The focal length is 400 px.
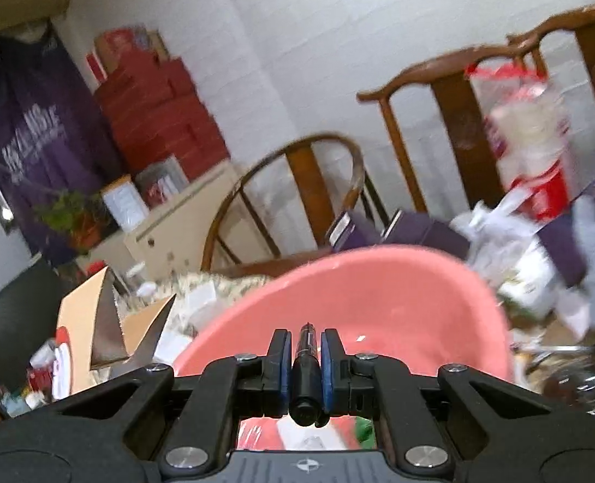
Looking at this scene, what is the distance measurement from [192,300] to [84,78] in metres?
1.629

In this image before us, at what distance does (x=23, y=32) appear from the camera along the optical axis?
1488 mm

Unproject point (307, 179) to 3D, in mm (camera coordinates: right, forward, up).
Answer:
(36, 1550, 235)

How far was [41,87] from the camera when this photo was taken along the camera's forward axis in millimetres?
1553

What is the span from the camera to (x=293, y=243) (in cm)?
179.1

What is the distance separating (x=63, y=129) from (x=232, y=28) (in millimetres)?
911

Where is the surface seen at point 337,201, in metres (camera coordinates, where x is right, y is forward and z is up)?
(0.152, 1.564, 0.155)

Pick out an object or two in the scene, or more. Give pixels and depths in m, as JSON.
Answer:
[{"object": "black pen", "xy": [307, 373], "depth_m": 0.101}, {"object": "pink basin", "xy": [383, 291], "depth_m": 0.410}]

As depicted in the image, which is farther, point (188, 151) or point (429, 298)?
point (188, 151)

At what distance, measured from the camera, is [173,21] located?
5.018ft

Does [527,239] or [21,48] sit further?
[21,48]

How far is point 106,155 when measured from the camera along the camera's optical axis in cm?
162.8

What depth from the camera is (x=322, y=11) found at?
1.261 metres

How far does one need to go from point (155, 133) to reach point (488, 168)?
1170 millimetres

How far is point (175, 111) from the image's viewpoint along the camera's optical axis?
1.548 metres

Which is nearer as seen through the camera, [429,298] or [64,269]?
[429,298]

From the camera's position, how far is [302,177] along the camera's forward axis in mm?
1557

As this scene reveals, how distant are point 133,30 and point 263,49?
57.2cm
